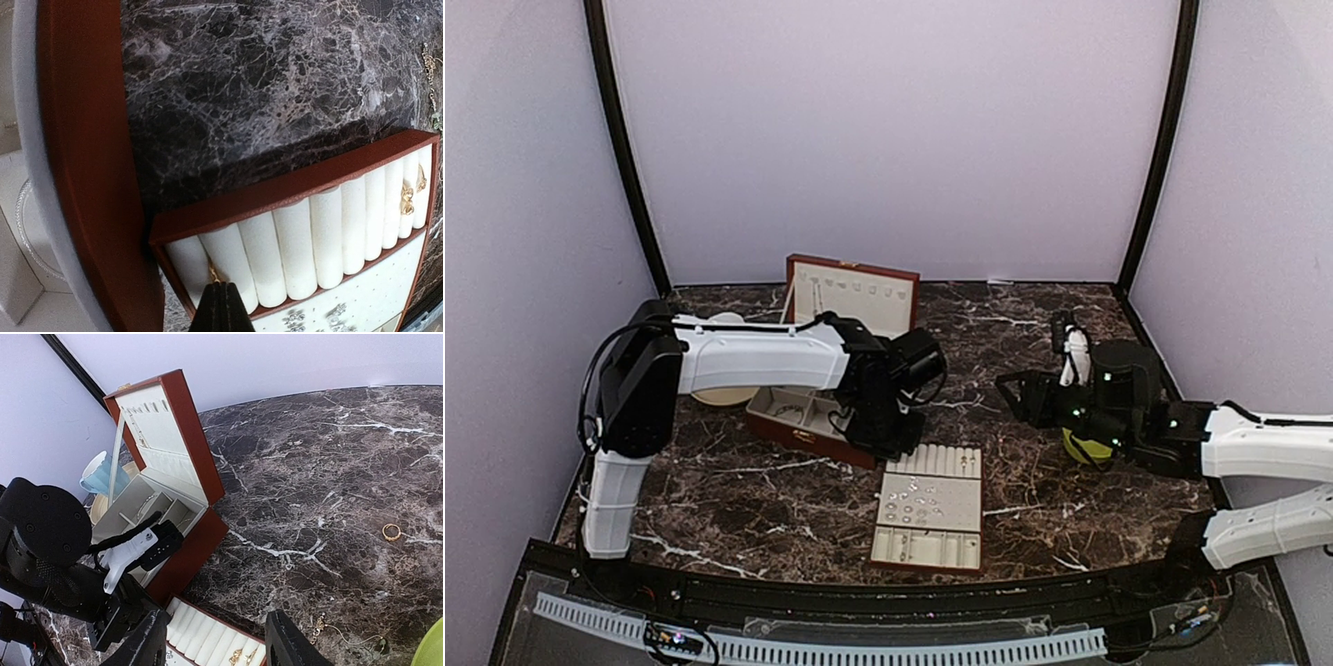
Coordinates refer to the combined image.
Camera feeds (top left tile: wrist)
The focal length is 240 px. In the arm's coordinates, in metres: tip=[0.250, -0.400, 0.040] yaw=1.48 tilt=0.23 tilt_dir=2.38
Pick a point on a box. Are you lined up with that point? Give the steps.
Box: pixel (83, 173)
Where the gripper would land: (214, 261)
Offset right in the image ≈ -0.035 m
Offset up in the image ≈ 0.062 m
Image right, in the arm's axes = (cos(yaw), sin(yaw)) = (cos(1.48), sin(1.48)) = (0.091, 0.996)
Image up, in the arm's axes = (-sin(yaw), cos(yaw)) = (-0.996, 0.091)
Move = offset right × image right + offset up × image up = -0.035 × (0.091, 0.996) + 0.062 × (-0.996, 0.091) = (-0.065, -0.029) m
Target = tip + move = (0.250, -0.400) + (-0.065, -0.029) = (0.185, -0.429) m
Distance to move = √((-0.065)² + (-0.029)²) = 0.071 m
Lined up (within 0.02 m)? 0.071 ≥ 0.02, so no
